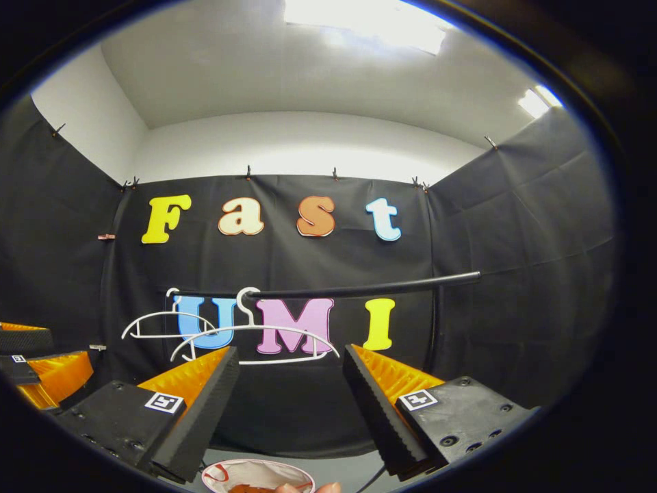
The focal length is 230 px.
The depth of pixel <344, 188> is 1.25 m.
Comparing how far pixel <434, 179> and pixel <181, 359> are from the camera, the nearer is pixel <181, 359>.
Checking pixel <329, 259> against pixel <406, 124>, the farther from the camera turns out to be pixel <406, 124>.
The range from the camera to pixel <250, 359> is 0.80 m.
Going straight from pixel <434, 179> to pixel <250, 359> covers 1.75 m.
